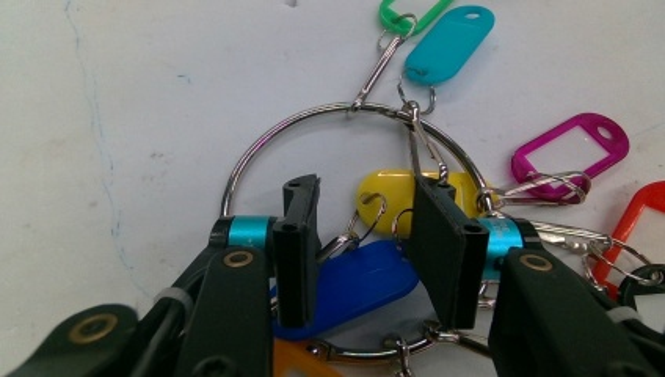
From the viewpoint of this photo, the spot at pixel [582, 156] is 12 cm away.
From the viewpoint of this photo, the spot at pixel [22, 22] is 15 cm away.
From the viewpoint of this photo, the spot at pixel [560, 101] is 13 cm away.
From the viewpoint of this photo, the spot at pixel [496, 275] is 7 cm away.
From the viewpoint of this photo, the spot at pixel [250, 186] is 12 cm away.
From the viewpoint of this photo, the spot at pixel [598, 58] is 14 cm away.
